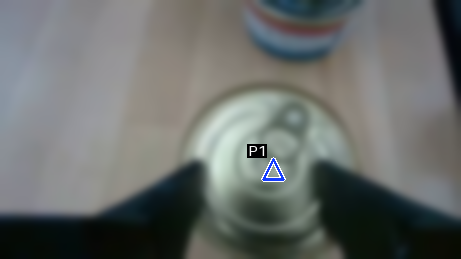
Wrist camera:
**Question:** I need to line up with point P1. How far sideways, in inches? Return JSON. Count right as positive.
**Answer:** {"right_in": 0.3}

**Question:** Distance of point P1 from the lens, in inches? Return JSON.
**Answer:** {"estimate_in": 4.2}

